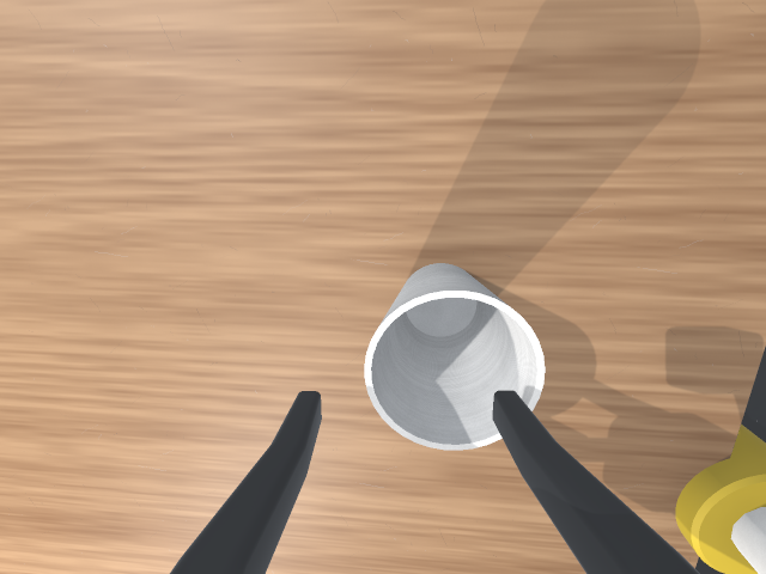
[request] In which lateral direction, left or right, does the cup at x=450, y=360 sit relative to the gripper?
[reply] right
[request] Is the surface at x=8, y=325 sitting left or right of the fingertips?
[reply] left
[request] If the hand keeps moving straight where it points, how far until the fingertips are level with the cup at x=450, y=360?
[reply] 3.4 in
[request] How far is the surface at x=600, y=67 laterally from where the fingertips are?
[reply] right by 4.3 in
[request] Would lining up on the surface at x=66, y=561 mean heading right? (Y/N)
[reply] N
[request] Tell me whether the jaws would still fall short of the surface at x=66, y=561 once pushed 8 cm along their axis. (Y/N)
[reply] Y
